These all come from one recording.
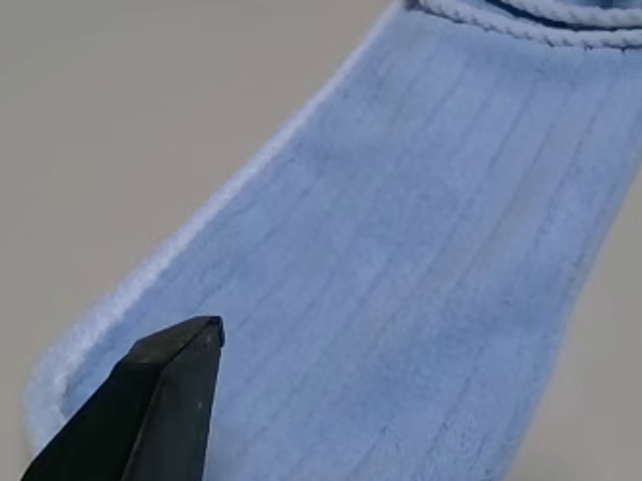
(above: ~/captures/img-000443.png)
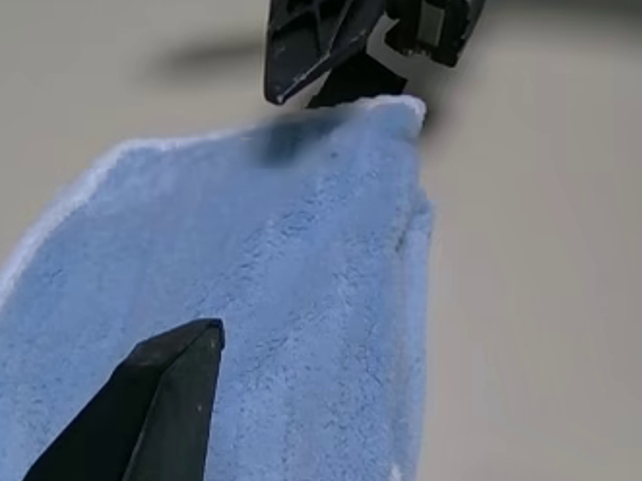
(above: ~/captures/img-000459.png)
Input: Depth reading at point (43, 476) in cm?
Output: 8.0
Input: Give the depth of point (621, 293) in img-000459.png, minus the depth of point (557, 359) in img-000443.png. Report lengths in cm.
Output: 3.2
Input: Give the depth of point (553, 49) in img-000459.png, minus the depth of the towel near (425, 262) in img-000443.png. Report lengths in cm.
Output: 10.9
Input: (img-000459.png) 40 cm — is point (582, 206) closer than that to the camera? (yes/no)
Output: yes
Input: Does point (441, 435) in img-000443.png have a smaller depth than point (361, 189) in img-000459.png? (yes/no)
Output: yes
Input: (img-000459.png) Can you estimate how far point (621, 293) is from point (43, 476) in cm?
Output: 17.6
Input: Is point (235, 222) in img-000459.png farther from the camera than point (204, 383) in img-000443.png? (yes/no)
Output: yes
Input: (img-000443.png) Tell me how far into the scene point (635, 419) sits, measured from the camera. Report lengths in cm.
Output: 16.9
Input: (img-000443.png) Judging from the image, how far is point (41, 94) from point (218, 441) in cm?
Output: 15.0
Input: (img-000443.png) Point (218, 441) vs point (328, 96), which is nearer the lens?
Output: point (218, 441)
